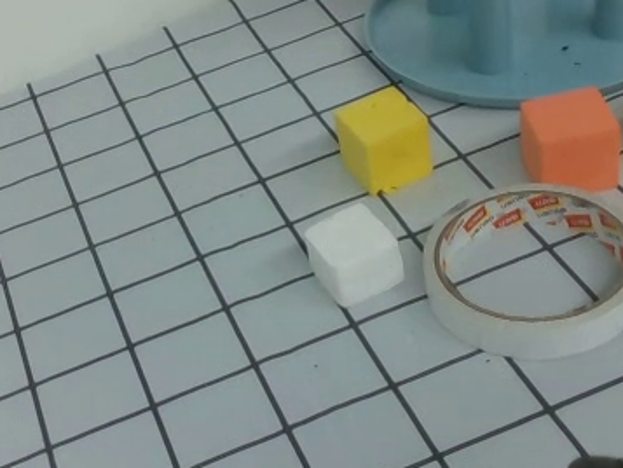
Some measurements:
* **true width of the orange block:** 4.4 cm
* **viewer distance to the small yellow toy @ column 383, row 130:** 52.1 cm
* **camera range to the orange block:** 49.2 cm
